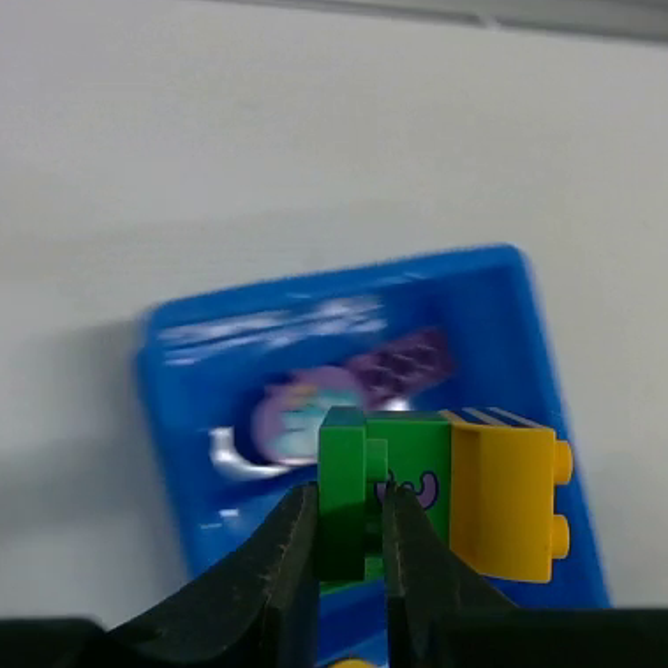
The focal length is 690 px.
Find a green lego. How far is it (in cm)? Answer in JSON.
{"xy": [346, 487], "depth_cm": 13.8}
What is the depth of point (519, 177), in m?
0.47
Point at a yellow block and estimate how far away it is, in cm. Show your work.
Pixel: (504, 499)
Opposite edges: (506, 423), (515, 580)
Size in pixels = sqrt((515 - 506)^2 + (580 - 423)^2) = 157 px
Real size: about 3.3 cm
Depth = focal length * real size / size in pixels = 690 * 3.3 / 157 = 14.5 cm
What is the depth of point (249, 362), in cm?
37.4
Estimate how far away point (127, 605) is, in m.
0.34
